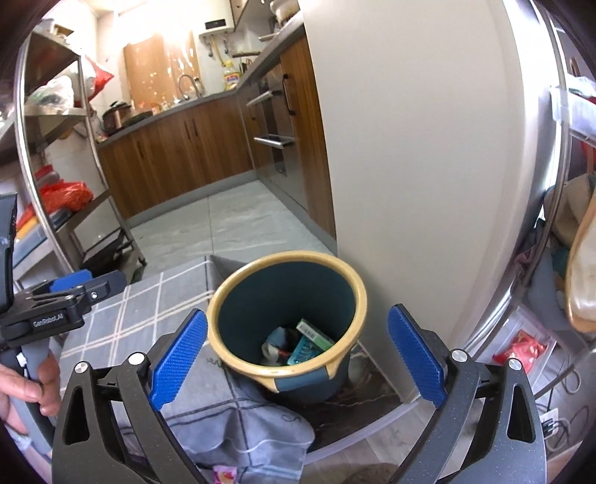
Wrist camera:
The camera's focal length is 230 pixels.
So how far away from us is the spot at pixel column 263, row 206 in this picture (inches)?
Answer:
~53.3 inches
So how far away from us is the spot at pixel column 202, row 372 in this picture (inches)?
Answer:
~11.4 inches
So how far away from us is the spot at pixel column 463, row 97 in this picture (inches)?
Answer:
~4.6 inches
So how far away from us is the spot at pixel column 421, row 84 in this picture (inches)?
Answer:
~5.8 inches
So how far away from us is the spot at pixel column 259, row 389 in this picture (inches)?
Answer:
~13.4 inches
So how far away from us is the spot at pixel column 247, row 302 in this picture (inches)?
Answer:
~17.4 inches
